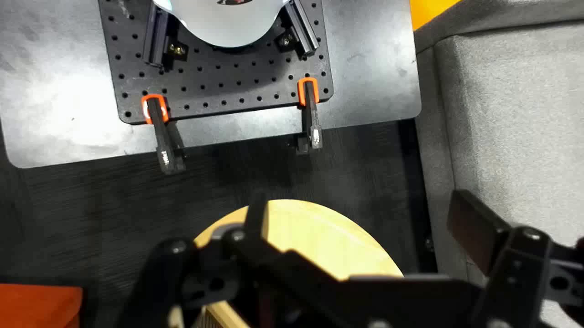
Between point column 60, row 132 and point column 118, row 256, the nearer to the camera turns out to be point column 60, row 132.
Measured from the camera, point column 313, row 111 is 46 centimeters away.
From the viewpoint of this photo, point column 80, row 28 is 44 centimeters away.
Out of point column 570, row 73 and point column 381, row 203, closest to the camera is point column 570, row 73.
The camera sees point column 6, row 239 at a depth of 107 centimeters.
